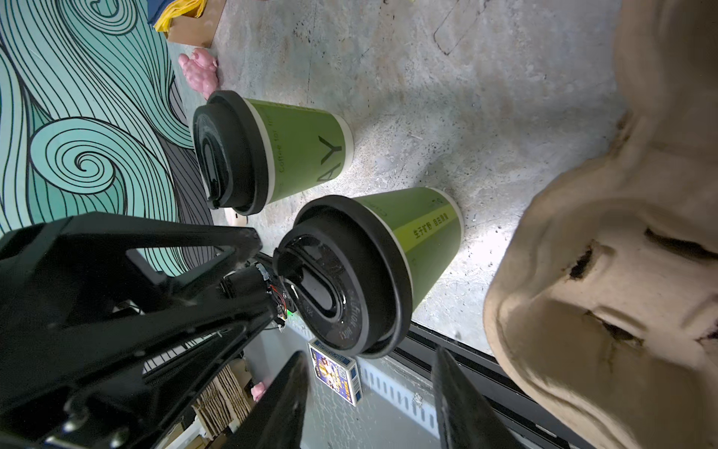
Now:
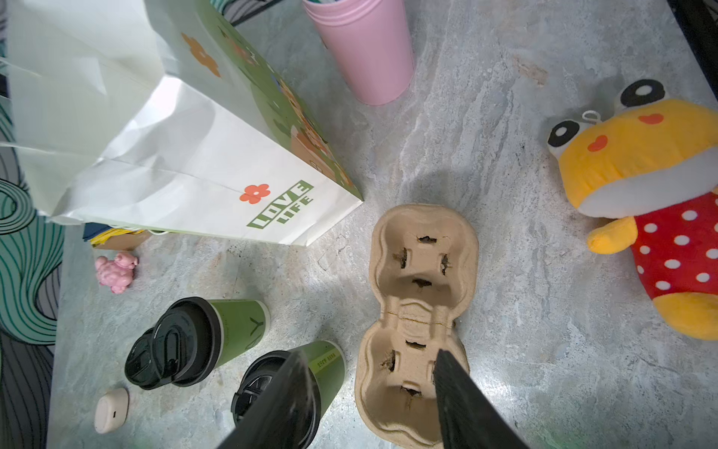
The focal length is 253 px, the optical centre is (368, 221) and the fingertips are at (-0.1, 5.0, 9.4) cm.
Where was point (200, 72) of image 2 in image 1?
out of view
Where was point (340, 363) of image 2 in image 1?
[455, 231]
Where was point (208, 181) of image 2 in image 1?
out of view
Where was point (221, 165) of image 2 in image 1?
out of view
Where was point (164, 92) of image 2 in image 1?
out of view
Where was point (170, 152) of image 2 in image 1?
out of view
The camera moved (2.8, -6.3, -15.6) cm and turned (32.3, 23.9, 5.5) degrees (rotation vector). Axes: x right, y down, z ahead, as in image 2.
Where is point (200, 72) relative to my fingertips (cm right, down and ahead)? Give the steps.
In image 1: out of view, so can't triangulate
Estimated depth ≈ 14.1 cm
Right of the camera ≈ -9.4 cm
Down from the camera ≈ -7.8 cm
Offset = (right, down, depth) - fingertips = (-9.4, -7.8, 14.1) - (-0.1, 5.0, 9.4) = (-9.3, -12.8, 4.7) cm
Would closing now pinch that exact spot? no
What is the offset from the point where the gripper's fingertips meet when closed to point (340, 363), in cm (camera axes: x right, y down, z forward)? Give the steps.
In image 1: (455, 231)
Lens distortion: small, but non-square pixels can throw off triangulation
Estimated depth ≈ 31.7 cm
Right of the camera ≈ -3.6 cm
Down from the camera ≈ 16.8 cm
Offset = (right, down, depth) - fingertips = (-3.6, 16.8, 31.7) - (-0.1, 5.0, 9.4) = (-3.5, 11.8, 22.3) cm
Would closing now pinch that exact spot? no
